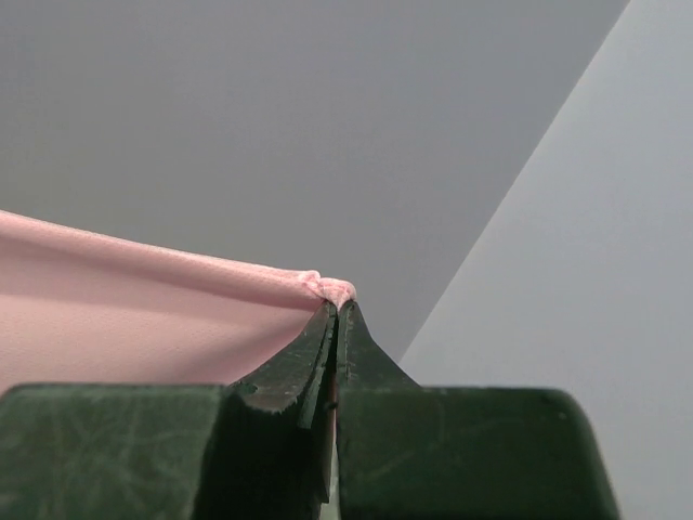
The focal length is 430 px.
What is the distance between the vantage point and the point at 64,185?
0.699m

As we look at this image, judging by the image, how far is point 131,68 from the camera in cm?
58.8

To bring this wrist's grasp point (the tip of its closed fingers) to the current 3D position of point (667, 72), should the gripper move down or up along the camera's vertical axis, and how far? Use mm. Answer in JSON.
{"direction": "up", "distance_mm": 212}

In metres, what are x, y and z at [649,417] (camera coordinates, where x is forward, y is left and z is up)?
(0.342, -0.239, -0.130)

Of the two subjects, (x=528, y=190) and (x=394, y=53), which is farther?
(x=528, y=190)

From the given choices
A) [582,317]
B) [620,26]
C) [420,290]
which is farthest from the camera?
[420,290]

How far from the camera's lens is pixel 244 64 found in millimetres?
580

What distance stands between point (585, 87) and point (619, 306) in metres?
0.316

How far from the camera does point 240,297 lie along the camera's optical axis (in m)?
0.179

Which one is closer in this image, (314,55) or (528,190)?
(314,55)

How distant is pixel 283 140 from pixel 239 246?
8.55 inches

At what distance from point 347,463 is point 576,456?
0.017 metres

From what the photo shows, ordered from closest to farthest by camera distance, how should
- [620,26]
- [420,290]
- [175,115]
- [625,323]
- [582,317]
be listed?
1. [625,323]
2. [582,317]
3. [620,26]
4. [175,115]
5. [420,290]

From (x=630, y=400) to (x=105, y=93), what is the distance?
73.8cm

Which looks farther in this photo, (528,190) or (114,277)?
(528,190)

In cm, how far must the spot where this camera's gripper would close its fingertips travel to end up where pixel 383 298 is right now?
66.6

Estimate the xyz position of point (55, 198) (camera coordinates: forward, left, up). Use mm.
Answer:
(714, 507, 100)

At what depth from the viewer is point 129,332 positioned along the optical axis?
19.4 cm

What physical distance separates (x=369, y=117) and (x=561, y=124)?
26.6cm

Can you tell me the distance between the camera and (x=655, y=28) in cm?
47.0

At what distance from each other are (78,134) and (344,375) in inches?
28.94

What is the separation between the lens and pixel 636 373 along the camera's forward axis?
364mm

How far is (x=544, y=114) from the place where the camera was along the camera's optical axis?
59.8 cm

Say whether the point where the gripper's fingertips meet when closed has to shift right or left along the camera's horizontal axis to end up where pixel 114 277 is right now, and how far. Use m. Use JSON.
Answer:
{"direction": "left", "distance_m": 0.103}

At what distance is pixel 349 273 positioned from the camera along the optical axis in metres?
0.780

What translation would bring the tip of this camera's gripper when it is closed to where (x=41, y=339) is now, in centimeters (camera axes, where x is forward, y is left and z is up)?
(3.9, 13.5, -1.8)

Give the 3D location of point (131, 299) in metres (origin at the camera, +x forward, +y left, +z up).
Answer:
(0.193, 0.102, -0.019)
